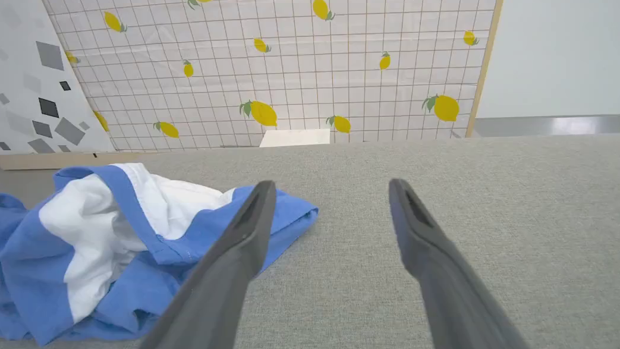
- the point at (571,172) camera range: 34.7 centimetres
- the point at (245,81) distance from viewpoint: 90.8 centimetres
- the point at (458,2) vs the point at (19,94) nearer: the point at (458,2)
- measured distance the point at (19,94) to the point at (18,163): 35.0 centimetres
